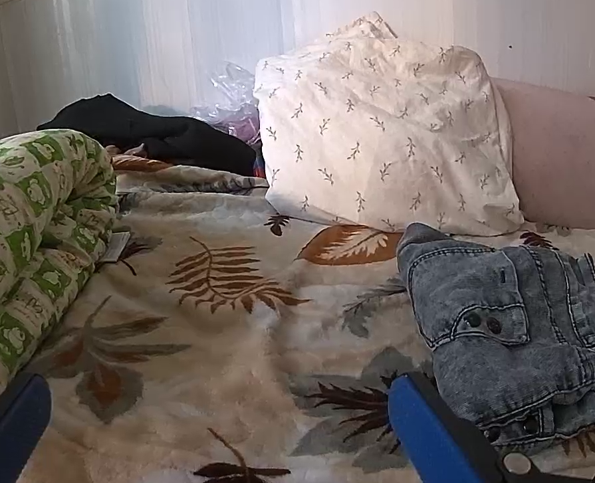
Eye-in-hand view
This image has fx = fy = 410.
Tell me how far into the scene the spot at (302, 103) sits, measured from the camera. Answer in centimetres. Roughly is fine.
About 57 cm.

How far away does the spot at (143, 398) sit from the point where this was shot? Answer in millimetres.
279 mm, roughly.

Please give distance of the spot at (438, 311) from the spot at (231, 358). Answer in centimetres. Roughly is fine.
The distance is about 17 cm.

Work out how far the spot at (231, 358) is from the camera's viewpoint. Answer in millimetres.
It's roughly 323 mm from the lens.

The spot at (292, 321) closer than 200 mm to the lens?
nope

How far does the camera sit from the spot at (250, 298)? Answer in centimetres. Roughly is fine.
I'd say 39 cm.

